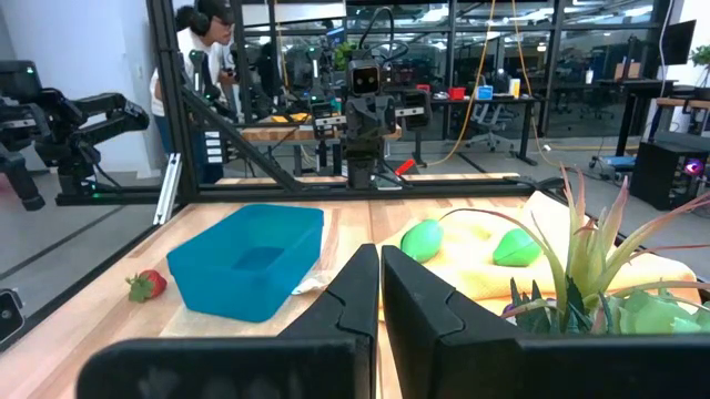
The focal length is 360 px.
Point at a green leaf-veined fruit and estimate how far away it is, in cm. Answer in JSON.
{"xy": [419, 244], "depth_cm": 47.8}
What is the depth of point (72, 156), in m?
0.725
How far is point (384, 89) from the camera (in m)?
0.574
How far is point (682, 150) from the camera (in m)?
2.772
